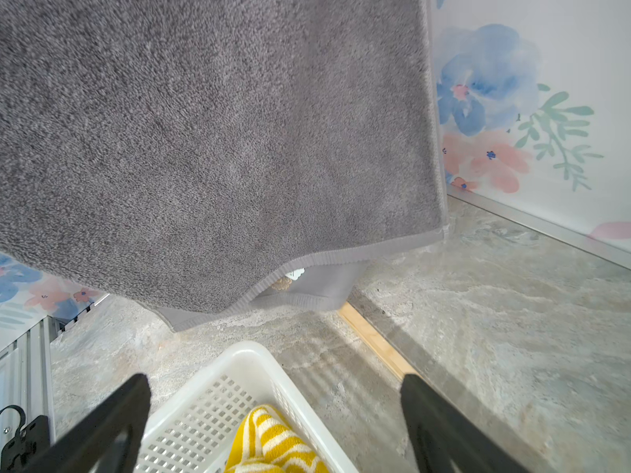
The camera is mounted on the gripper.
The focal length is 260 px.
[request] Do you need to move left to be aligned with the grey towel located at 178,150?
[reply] Yes
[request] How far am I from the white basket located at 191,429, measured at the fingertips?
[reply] I'd put it at 26.1 cm.
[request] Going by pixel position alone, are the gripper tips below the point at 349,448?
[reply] No.
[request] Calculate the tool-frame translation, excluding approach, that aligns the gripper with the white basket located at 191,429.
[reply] The sideways and vertical offset from the gripper's axis to the white basket located at 191,429 is 9.7 cm left and 21.7 cm down.
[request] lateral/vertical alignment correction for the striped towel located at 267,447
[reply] Move 1.2 cm left and 20.0 cm down to align with the striped towel located at 267,447.
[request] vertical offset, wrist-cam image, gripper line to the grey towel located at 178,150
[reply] Just 5.8 cm up.
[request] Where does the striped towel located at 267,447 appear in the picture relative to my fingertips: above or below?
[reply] In the picture, the striped towel located at 267,447 is below the fingertips.
